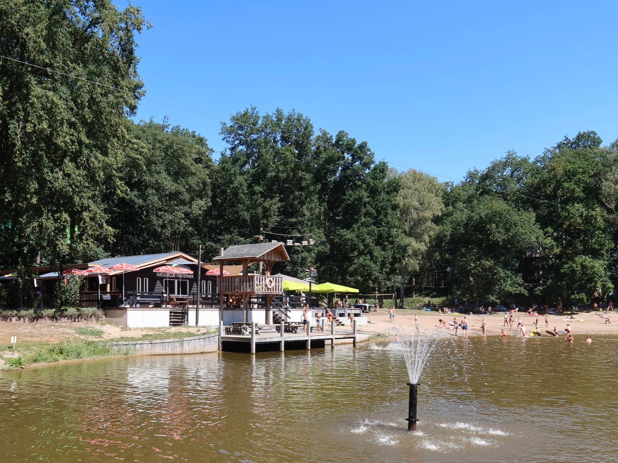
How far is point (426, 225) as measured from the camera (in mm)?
65938

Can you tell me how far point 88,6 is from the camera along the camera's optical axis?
99.3ft

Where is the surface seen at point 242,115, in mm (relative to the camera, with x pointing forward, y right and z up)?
(65000, -7820, 13785)

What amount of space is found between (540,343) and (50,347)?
3048 centimetres

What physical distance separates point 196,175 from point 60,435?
45.2 metres

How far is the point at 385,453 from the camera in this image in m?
11.8

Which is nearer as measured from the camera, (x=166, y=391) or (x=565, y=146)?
(x=166, y=391)

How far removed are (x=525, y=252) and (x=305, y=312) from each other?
127 ft

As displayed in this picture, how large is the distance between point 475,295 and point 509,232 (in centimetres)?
784

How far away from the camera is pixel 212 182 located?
58.6 meters

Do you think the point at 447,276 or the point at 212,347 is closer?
the point at 212,347

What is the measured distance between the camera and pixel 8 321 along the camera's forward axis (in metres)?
27.4

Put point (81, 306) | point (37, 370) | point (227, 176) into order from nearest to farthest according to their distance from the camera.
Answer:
point (37, 370) → point (81, 306) → point (227, 176)

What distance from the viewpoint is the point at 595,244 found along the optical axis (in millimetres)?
58656

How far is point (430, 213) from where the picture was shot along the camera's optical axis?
66562mm

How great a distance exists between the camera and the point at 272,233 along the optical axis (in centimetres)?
5641

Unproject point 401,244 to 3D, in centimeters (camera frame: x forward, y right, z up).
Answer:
(5909, 994, -144)

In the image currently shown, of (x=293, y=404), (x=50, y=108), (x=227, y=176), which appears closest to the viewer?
(x=293, y=404)

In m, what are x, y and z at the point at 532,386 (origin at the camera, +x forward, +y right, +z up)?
(20.42, 8.30, -5.75)

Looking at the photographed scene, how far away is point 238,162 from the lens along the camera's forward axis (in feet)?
204

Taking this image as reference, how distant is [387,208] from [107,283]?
3302cm

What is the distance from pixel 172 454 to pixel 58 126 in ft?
67.2

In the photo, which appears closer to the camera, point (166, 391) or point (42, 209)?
point (166, 391)
